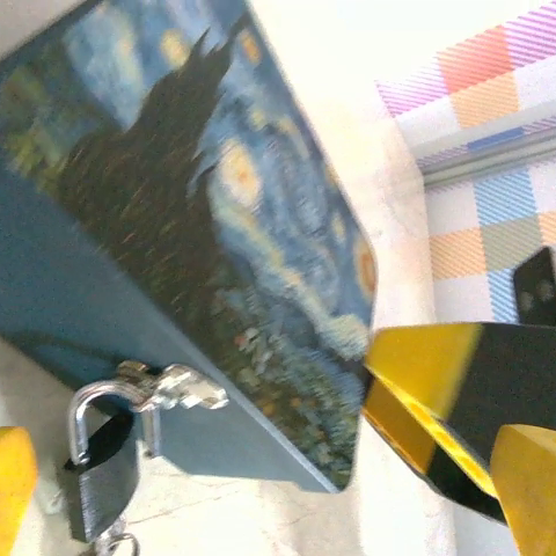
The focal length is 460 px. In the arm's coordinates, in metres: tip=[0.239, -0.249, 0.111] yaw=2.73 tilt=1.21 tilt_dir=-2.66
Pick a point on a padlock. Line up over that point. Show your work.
Padlock: pixel (102, 469)
Where the gripper would land: (180, 452)
Offset right in the image ≈ 0.024 m (measured in the arm's xy plane; from this camera angle, the point appears left of the landing spot)
Offset up in the image ≈ -0.005 m
Image right, in the arm's axes = (cos(yaw), sin(yaw)) = (cos(2.73), sin(2.73)) = (-0.916, 0.400)
Image up, in the arm's axes = (-sin(yaw), cos(yaw)) = (-0.400, -0.916)
Move = offset right × image right + offset up × image up = 0.024 × (-0.916, 0.400) + (-0.005) × (-0.400, -0.916) = (-0.020, 0.014) m
Goal = tip + move = (0.239, -0.249) + (-0.020, 0.014) = (0.219, -0.235) m
Length of the move = √((-0.020)² + 0.014²) = 0.024 m
Already lined up (within 0.02 m)? 0.024 ≥ 0.02, so no
